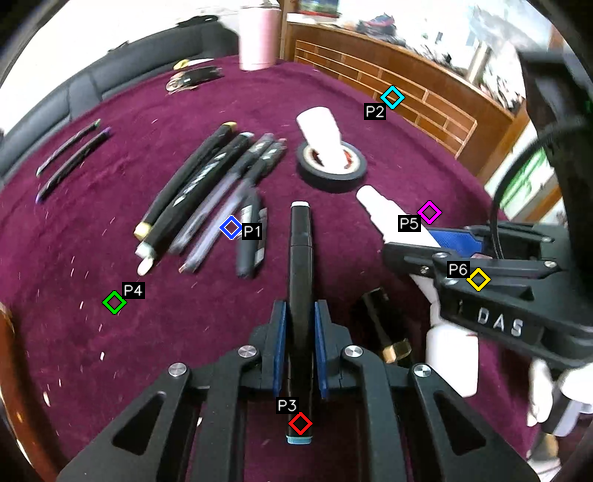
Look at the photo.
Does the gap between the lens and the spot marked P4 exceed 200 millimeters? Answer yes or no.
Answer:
no
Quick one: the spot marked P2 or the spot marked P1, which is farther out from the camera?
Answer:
the spot marked P2
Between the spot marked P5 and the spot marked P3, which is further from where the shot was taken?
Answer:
the spot marked P5
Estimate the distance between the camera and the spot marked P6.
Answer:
70 millimeters
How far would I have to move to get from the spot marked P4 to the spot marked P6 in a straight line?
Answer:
207 millimeters
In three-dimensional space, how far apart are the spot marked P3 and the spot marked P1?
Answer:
130 millimeters
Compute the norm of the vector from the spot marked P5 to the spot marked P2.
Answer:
766 millimeters
